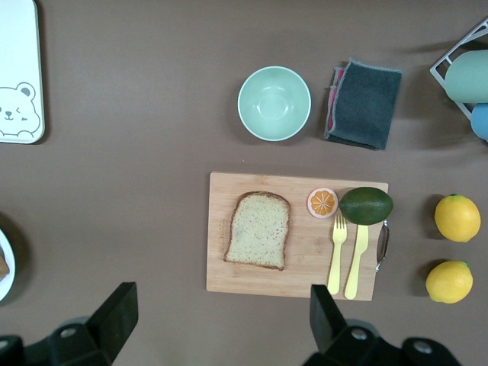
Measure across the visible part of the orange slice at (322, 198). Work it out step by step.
Physical size ≈ 5.6 cm
Opposite edges: (322, 187), (322, 217)
Apparent size = 217 − 187 = 30 px
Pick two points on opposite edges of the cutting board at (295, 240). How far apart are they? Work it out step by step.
Physical size ≈ 23.6 cm
Opposite edges: (292, 296), (299, 178)
Apparent size = √((299 − 292)² + (296 − 178)²) = 118 px
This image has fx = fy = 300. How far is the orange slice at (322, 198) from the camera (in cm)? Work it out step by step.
Depth = focal length × physical size / apparent size = 300 × 5.6 / 30 = 56.0 cm
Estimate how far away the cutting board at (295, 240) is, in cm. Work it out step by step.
Depth = focal length × physical size / apparent size = 300 × 23.6 / 118 = 60.0 cm
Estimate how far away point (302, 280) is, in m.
0.576
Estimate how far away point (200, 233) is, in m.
0.578
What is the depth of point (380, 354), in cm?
9.9
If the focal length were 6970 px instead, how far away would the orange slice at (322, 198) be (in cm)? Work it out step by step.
Depth = focal length × physical size / apparent size = 6970 × 5.6 / 30 = 1301.1 cm
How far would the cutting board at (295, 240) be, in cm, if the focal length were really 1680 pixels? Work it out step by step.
Depth = focal length × physical size / apparent size = 1680 × 23.6 / 118 = 336.0 cm
